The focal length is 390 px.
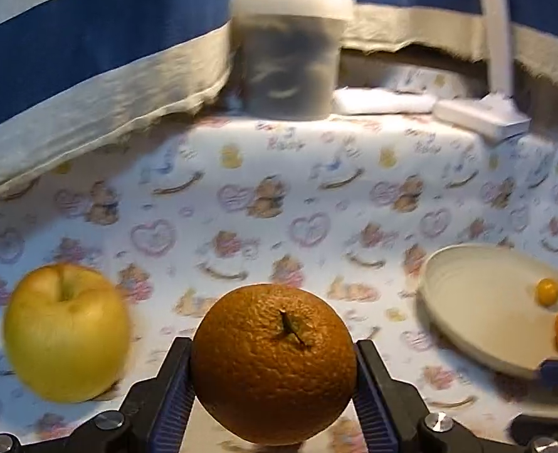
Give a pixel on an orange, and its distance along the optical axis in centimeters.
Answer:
(273, 363), 8.8 centimeters

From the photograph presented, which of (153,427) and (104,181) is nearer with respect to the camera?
(153,427)

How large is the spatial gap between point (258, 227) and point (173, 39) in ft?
0.535

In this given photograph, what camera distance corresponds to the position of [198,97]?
25.1 centimetres

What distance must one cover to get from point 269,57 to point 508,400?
312mm

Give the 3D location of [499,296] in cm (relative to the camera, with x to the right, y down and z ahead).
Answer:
(21.4, 6.5, 32.5)

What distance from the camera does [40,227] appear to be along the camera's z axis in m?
0.267

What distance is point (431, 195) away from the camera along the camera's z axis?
1.132 ft

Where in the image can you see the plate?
[473, 331]

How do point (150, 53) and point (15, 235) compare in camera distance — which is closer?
point (150, 53)

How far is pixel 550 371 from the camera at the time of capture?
6.91 inches

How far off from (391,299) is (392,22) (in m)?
0.262

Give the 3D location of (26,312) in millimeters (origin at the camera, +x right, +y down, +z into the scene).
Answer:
(-143, 47, 180)

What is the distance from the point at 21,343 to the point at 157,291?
0.458ft

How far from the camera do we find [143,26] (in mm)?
206

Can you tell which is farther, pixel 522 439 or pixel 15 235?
pixel 15 235

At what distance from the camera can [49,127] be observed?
206 millimetres

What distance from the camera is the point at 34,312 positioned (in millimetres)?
181

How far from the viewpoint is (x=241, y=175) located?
0.291 meters
